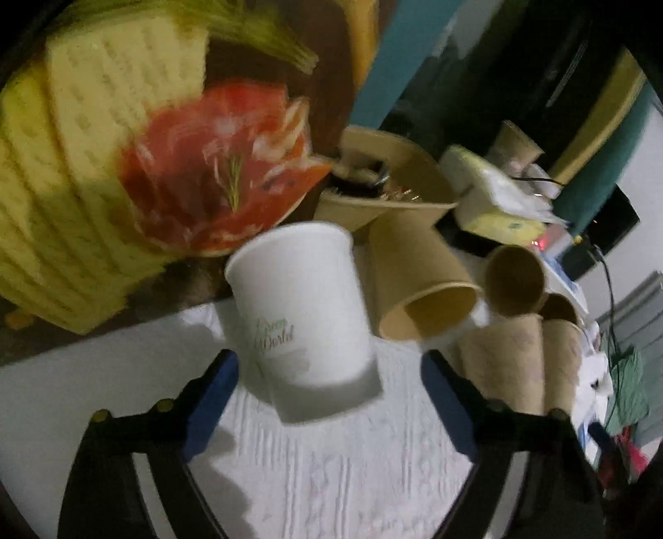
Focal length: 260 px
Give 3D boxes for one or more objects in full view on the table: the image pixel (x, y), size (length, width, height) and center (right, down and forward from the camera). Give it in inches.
white paper cup: [296, 287], [3.3, 2.3, 2.7], [-0.6, 1.3, 4.9] in

